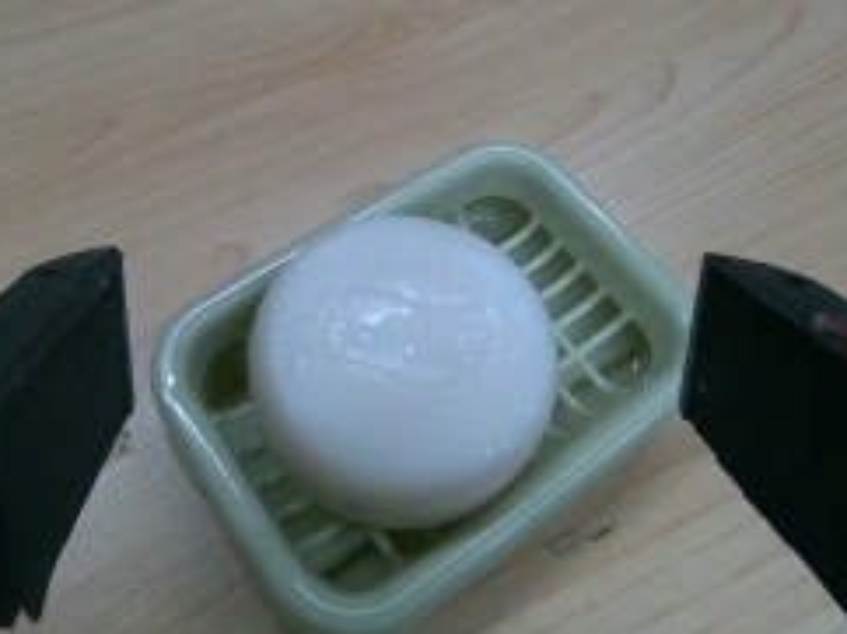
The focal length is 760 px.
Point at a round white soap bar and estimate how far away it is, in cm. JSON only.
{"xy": [400, 338], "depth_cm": 15.4}
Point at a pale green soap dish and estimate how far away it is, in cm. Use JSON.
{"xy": [351, 576], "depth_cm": 15.7}
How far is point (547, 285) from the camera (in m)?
0.202
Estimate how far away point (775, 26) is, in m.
0.283
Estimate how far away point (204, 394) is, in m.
0.173
